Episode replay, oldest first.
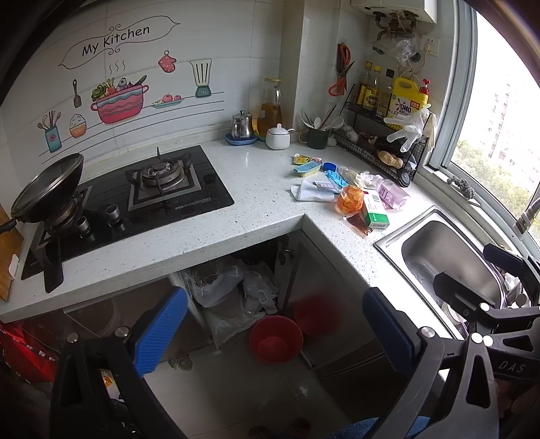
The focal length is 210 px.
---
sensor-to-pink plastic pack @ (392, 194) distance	522 millimeters
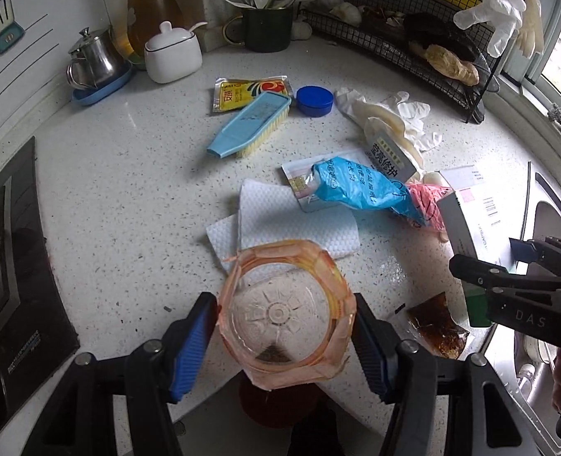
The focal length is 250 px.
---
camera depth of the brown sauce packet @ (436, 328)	165 millimeters
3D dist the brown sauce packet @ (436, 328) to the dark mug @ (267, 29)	469 millimeters
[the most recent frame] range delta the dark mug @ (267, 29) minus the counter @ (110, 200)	104 millimeters
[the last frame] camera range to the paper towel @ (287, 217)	203 millimeters
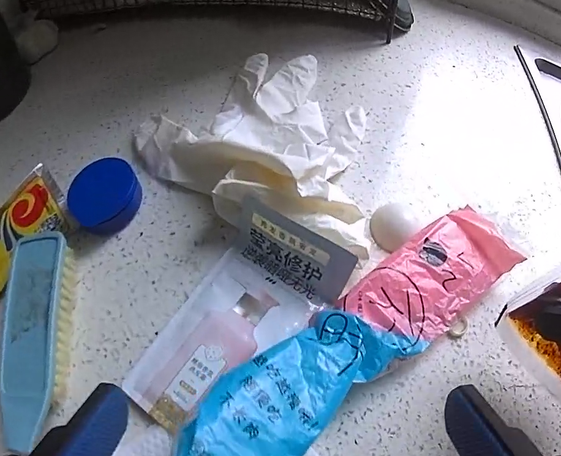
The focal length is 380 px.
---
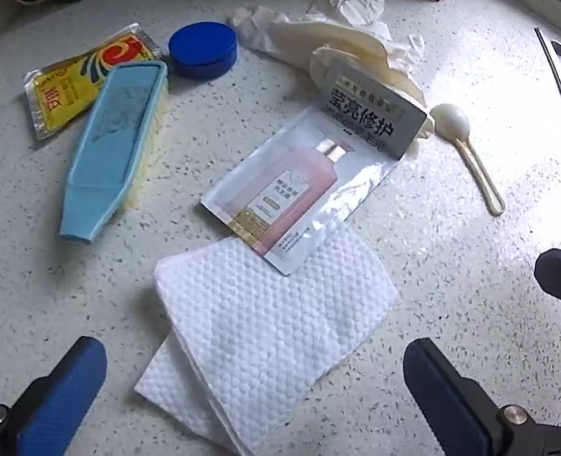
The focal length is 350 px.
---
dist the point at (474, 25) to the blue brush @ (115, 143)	356 millimeters
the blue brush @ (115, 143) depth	158 millimeters
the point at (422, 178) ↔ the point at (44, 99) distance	256 millimeters
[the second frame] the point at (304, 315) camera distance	94 millimeters
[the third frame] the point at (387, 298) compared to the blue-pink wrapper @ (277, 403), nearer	the blue-pink wrapper @ (277, 403)
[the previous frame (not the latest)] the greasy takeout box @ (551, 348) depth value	136 millimeters
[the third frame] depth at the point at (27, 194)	212 millimeters
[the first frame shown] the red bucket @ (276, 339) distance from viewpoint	941 millimeters
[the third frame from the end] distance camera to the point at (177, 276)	189 millimeters
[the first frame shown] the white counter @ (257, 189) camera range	554 millimeters
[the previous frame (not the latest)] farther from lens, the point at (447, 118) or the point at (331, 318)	the point at (447, 118)
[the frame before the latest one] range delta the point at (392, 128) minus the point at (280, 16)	-75 millimeters
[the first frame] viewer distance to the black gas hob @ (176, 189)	512 millimeters
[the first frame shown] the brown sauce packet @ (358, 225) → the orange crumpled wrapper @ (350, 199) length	64 millimeters
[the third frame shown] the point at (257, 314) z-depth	182 millimeters
